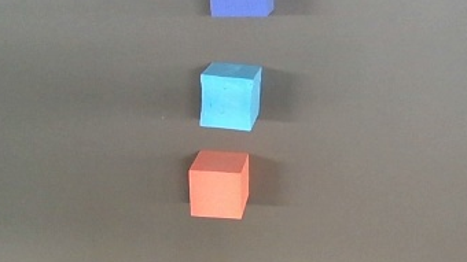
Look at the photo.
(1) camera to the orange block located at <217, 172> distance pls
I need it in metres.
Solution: 0.616 m.
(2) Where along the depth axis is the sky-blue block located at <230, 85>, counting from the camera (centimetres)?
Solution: 58.2 cm.
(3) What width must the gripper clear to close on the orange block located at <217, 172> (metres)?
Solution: 0.067 m.
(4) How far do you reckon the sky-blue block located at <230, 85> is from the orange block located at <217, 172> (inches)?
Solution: 4.2 in.
